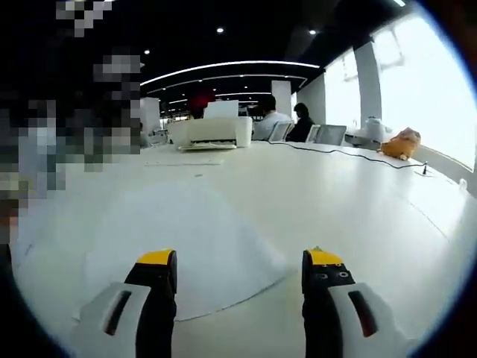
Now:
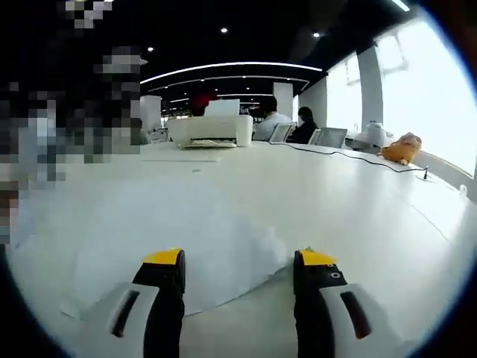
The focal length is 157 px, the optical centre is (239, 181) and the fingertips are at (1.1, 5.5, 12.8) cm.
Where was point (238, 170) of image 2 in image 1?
[239, 173]
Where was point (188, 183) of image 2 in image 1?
[189, 186]
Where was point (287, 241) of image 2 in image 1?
[285, 244]
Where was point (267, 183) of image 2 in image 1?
[267, 185]
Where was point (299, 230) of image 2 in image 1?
[298, 233]
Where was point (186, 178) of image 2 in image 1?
[187, 182]
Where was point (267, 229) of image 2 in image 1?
[267, 233]
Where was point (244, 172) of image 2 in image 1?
[245, 175]
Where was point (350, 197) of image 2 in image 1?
[349, 194]
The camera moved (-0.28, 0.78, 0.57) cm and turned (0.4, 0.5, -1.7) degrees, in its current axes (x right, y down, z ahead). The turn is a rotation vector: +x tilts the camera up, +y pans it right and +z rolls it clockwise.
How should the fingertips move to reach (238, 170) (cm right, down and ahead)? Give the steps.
Same point in image 1: (239, 173)
Lens distortion: small
With the camera's turn undone = (239, 173) rotated by (-0.4, -0.5, 1.7) degrees = (238, 174)
Parallax in y = 174 - 170 = 4 px, too small to triangulate
Depth ≈ 35.8 cm
Right of the camera ≈ -0.1 cm
Down from the camera ≈ -2.6 cm
Offset = (right, down, depth) - fingertips = (-0.1, -2.6, 35.8) - (1.1, 5.5, 12.8) = (-1.2, -8.1, 23.0) cm
Is that point where the fingertips would close? no
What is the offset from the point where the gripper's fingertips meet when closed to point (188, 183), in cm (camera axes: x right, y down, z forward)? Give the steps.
Same point in image 1: (189, 186)
Lens distortion: small
With the camera's turn undone = (189, 186) rotated by (-0.4, -0.5, 1.7) degrees = (187, 186)
Parallax in y = 186 - 183 = 3 px, too small to triangulate
Depth ≈ 28.2 cm
Right of the camera ≈ -9.3 cm
Down from the camera ≈ 0.3 cm
Offset = (right, down, depth) - fingertips = (-9.3, 0.3, 28.2) - (1.1, 5.5, 12.8) = (-10.4, -5.2, 15.4) cm
Is that point where the fingertips would close? no
